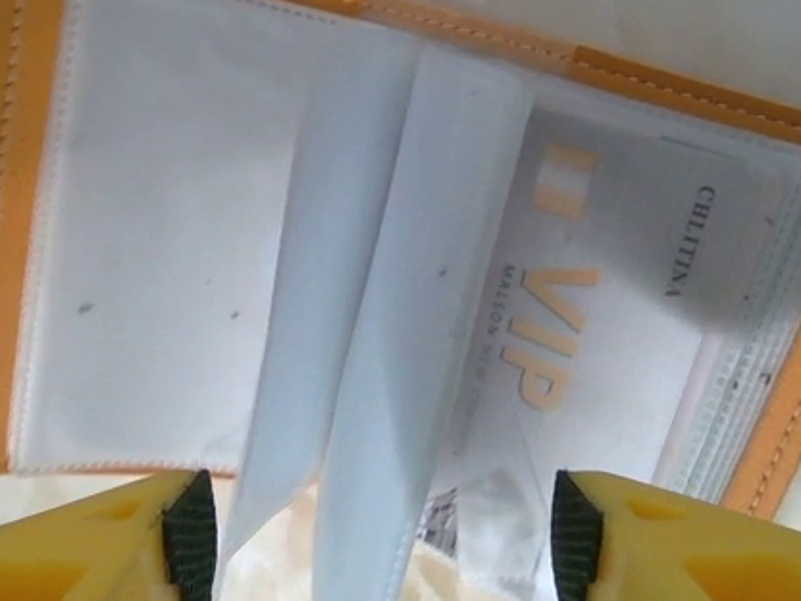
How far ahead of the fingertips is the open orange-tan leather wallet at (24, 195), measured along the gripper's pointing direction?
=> ~4.4 centimeters.
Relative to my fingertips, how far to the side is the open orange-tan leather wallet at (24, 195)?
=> Left 5.9 centimeters.
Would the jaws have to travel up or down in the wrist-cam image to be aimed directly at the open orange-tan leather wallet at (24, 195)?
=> Up.
